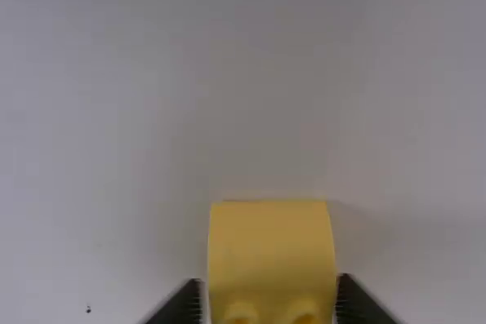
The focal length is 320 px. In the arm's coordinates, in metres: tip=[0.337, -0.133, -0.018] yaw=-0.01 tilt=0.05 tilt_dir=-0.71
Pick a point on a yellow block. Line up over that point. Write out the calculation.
Yellow block: at (271, 244)
Going straight down, the gripper lands at: (270, 294)
Error right in the image ≈ 0.001 m
Error up in the image ≈ 0.024 m
Image right, in the arm's axes = (cos(yaw), sin(yaw)) = (cos(-0.01), sin(-0.01)) = (1.000, -0.010)
Image up, in the arm's axes = (-sin(yaw), cos(yaw)) = (0.010, 1.000)
Move = error right × image right + error up × image up = 0.001 × (1.000, -0.010) + 0.024 × (0.010, 1.000) = (0.001, 0.024) m
Target = tip + move = (0.337, -0.133) + (0.001, 0.024) = (0.338, -0.109) m
Length of the move = √(0.001² + 0.024²) = 0.024 m
Lined up before moving (within 0.02 m)? 0.024 ≥ 0.02, so no
